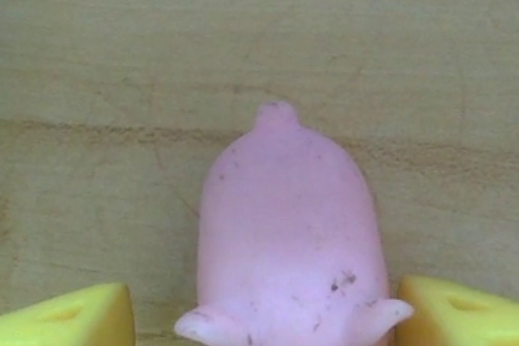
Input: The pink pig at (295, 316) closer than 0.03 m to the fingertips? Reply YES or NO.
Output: YES
